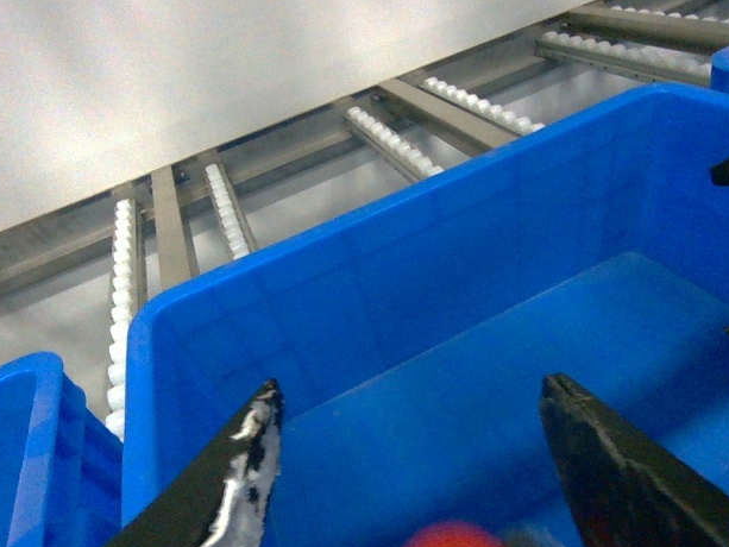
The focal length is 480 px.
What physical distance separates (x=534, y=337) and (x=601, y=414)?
1.121 ft

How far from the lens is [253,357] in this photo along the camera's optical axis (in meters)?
0.348

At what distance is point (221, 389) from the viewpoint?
348 mm

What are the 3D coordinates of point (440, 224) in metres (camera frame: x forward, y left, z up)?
(0.349, -0.055, 0.035)

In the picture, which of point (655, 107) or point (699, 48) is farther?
point (699, 48)

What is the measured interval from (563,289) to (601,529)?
38.6 cm

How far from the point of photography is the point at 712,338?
37.1cm

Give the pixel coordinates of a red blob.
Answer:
[456, 542]

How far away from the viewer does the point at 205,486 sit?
68 mm

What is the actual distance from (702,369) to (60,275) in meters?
0.962

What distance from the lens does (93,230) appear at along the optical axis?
87.4 centimetres

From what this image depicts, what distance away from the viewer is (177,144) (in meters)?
0.884

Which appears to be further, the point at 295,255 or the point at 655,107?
the point at 655,107

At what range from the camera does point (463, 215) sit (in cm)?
35.3

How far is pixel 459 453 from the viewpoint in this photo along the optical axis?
35.3 centimetres

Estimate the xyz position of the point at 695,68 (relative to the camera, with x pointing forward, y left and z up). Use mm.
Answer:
(758, -521, 324)

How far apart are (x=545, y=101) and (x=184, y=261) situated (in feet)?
2.846

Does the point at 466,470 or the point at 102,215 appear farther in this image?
the point at 102,215
